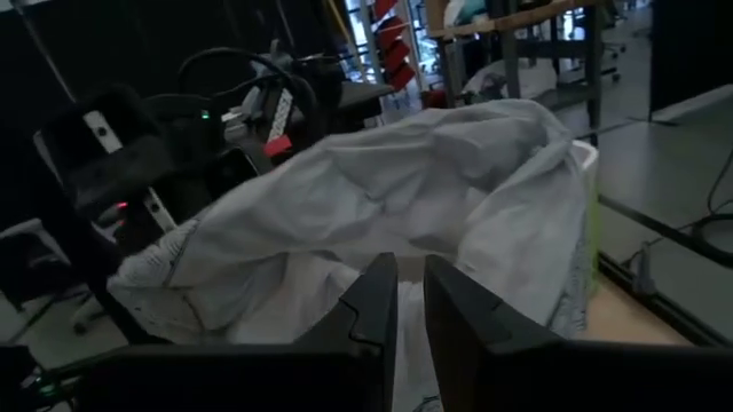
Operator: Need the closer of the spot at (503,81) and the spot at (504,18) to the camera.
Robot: the spot at (504,18)
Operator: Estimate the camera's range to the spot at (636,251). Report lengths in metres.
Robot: roughly 1.56 m
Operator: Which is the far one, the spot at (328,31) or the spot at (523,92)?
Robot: the spot at (523,92)
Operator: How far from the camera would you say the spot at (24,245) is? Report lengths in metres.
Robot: roughly 2.01 m
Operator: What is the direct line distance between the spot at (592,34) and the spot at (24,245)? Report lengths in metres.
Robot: roughly 3.51 m
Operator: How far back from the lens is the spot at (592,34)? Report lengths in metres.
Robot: roughly 2.27 m
